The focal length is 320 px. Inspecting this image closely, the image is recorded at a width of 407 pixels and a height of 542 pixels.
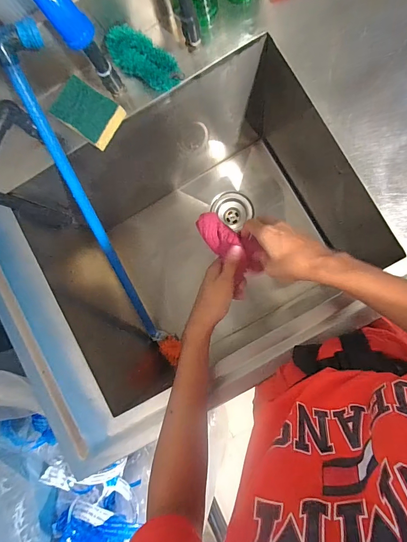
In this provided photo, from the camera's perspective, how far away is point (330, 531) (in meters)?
0.207

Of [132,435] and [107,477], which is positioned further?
[107,477]

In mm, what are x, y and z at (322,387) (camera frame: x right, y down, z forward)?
(127, 123, 329)

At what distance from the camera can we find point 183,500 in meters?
0.380

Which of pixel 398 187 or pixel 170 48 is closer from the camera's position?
pixel 398 187

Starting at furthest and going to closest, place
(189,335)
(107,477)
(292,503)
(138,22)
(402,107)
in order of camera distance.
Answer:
(107,477)
(138,22)
(402,107)
(189,335)
(292,503)

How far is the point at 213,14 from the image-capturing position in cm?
53.1

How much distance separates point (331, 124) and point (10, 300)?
1.936 feet

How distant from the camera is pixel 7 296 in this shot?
548 mm

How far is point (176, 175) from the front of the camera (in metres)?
0.852

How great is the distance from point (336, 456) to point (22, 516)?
1.834 feet

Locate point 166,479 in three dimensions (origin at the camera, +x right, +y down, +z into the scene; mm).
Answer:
(-44, 253, 386)

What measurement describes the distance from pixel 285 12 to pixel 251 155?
1.134ft

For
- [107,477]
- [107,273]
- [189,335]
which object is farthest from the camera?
[107,273]

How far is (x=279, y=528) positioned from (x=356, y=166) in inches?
18.31

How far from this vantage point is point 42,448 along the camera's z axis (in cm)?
67.7

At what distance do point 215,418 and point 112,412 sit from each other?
0.363 m

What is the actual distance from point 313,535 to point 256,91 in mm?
683

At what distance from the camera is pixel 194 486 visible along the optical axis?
393 millimetres

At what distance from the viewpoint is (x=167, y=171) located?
2.668 ft

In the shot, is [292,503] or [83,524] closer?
[292,503]

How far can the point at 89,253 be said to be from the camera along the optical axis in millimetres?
796

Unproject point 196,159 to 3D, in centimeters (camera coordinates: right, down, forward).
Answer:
(-1.7, -29.4, 84.8)
